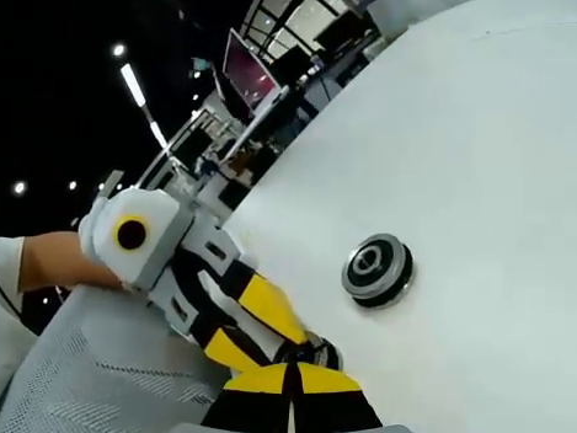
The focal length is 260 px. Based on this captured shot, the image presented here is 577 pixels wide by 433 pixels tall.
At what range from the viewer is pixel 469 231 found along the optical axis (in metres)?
0.12

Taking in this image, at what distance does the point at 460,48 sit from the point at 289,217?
1.269ft

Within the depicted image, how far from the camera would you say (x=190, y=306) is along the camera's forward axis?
0.530 ft

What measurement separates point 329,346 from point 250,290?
0.06m

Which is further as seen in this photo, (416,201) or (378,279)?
(416,201)

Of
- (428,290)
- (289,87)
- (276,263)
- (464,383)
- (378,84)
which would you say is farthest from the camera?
(289,87)

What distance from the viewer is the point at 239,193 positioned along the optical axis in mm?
3344

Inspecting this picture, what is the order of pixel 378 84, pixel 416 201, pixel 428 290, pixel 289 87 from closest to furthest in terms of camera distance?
pixel 428 290 < pixel 416 201 < pixel 378 84 < pixel 289 87

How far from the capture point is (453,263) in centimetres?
11.9

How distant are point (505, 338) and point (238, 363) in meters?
0.14

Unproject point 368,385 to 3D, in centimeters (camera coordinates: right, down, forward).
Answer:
(4.1, 8.6, 10.8)

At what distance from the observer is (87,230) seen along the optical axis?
163 mm

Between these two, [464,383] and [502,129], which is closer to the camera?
[464,383]

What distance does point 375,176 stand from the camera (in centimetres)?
24.0

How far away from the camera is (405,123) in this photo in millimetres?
262

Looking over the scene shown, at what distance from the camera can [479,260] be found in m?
0.11

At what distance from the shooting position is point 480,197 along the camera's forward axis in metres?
0.13

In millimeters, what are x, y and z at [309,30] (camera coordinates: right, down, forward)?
(265, -2500, 2822)

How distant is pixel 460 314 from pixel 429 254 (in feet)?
0.15

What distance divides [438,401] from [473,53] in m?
0.40

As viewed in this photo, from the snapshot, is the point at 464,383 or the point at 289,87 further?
the point at 289,87

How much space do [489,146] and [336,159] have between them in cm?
21.9

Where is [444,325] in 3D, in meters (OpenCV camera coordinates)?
(0.075, 0.051, 0.101)
